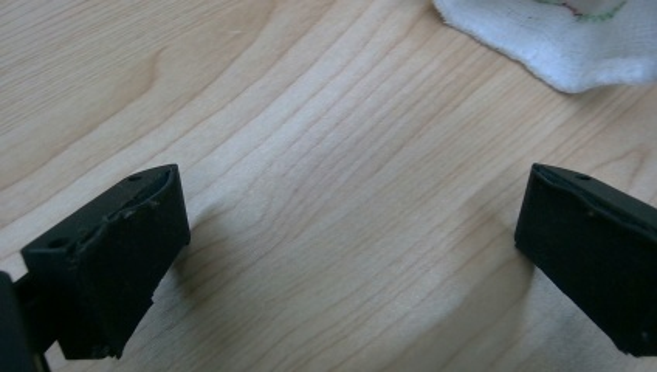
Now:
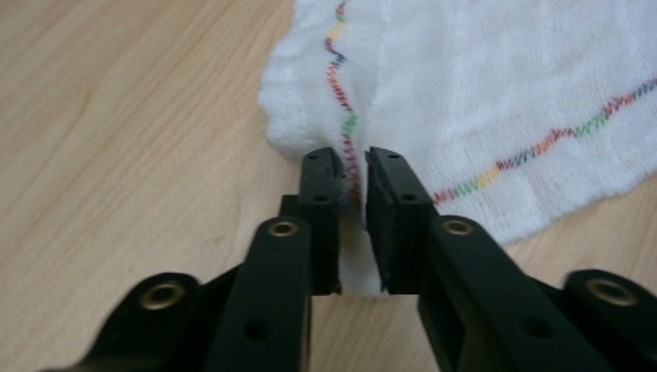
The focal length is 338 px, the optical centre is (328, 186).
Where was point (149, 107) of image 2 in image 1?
out of view
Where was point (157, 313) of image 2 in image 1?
on the gripper
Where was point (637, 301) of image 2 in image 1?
on the gripper
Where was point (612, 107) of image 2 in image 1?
out of view
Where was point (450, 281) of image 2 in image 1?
on the gripper
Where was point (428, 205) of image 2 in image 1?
on the gripper
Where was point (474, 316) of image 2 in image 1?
on the gripper
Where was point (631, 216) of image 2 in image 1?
out of view
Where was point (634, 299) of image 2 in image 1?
on the gripper
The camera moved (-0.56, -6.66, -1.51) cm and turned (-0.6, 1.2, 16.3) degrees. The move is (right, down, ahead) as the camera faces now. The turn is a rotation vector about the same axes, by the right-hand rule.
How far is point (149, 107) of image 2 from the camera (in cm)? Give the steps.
In image 1: out of view, so can't triangulate
Depth by eye ≈ 16.4 cm
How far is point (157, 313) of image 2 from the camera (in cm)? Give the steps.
In image 1: it moves with the camera, so can't triangulate
Depth by eye ≈ 5.6 cm
